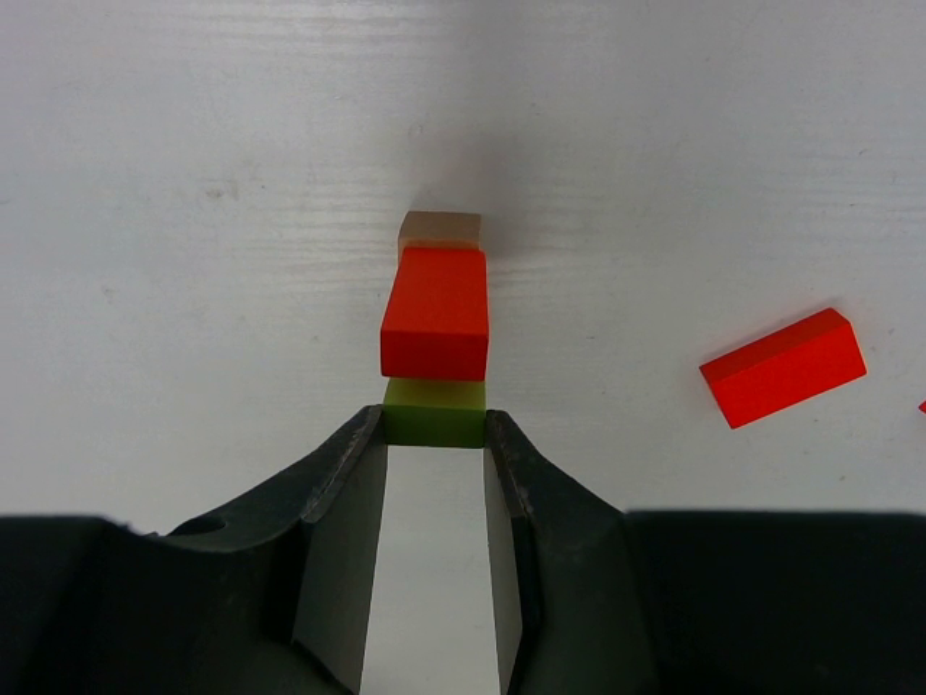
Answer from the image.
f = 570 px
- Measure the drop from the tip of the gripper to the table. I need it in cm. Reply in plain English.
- The tool tip's height over the table is 6.4 centimeters.
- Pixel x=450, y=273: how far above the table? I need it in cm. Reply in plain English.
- Relative to the table, the height of pixel x=450, y=273 is 4.4 centimeters.
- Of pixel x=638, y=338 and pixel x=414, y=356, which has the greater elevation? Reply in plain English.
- The one that's higher is pixel x=414, y=356.
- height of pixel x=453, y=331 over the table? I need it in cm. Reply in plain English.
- Pixel x=453, y=331 is 7.3 centimeters above the table.
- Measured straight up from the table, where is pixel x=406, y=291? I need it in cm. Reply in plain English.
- Measured up from the table, pixel x=406, y=291 is at 5.5 centimeters.
